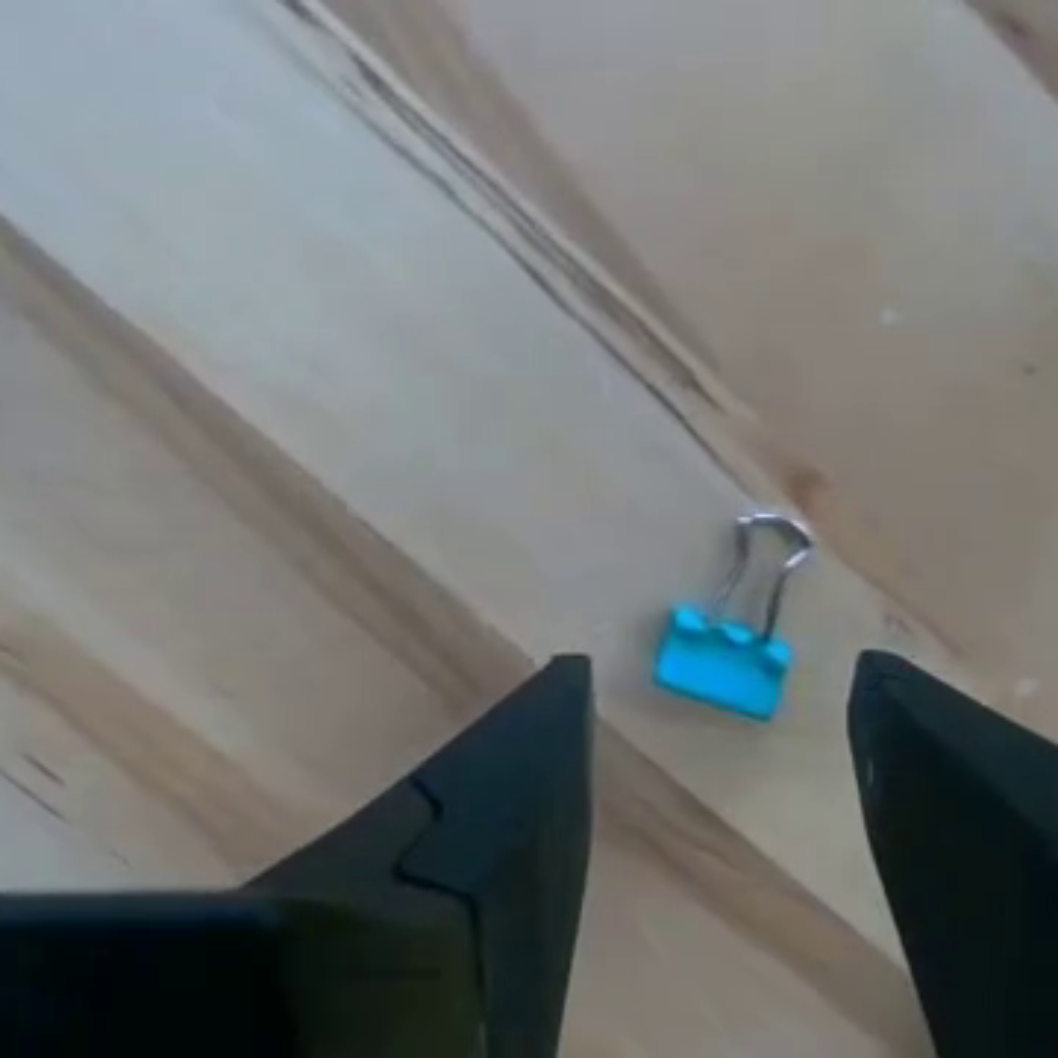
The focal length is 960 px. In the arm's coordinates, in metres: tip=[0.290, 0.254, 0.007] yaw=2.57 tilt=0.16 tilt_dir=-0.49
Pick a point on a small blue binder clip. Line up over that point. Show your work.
Small blue binder clip: at (724, 662)
Spot straight below the gripper: (749, 637)
Gap right in the picture ≈ -0.004 m
Gap up in the picture ≈ -0.004 m
Picture right, in the arm's axes = (cos(yaw), sin(yaw)) = (cos(2.57), sin(2.57)) = (-0.841, 0.541)
Picture up, in the arm's axes = (-sin(yaw), cos(yaw)) = (-0.541, -0.841)
Move = gap right × picture right + gap up × picture up = -0.004 × (-0.841, 0.541) + (-0.004) × (-0.541, -0.841) = (0.006, 0.001) m
New position = tip + move = (0.290, 0.254) + (0.006, 0.001) = (0.296, 0.255) m
Distance to move = √(0.006² + 0.001²) = 0.006 m
Lined up before the move (within 0.02 m)? 0.006 < 0.02, so yes
